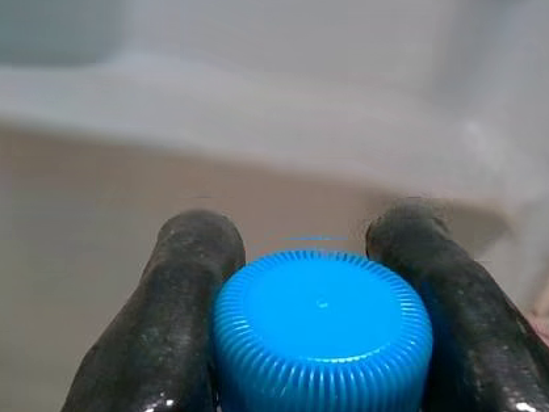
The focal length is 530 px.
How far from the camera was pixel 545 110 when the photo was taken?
224mm

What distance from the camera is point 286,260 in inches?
3.08

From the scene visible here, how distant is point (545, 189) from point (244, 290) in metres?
0.193

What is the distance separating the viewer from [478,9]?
0.236m

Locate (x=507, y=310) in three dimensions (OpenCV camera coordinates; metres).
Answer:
(0.029, 0.013, 0.067)

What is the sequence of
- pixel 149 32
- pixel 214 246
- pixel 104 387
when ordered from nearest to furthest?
pixel 104 387, pixel 214 246, pixel 149 32

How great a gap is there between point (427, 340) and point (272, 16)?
19.4cm

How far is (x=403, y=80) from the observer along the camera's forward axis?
0.804 feet

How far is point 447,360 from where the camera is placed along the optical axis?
0.210ft

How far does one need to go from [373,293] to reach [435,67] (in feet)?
0.653

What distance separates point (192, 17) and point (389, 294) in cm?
18.9

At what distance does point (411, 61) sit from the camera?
0.799ft

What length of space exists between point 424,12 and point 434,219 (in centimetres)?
17.3

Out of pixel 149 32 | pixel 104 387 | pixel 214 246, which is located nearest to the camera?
pixel 104 387

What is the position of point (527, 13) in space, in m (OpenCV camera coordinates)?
(0.110, -0.084, 0.232)

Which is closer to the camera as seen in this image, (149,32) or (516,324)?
(516,324)

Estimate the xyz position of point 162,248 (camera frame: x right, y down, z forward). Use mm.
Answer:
(-17, 7, 80)

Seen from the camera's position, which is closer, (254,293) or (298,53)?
(254,293)

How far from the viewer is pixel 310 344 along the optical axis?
0.062 metres

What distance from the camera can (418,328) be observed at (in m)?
0.067

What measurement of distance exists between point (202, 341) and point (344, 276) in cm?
2.3

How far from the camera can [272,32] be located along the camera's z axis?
0.233 m
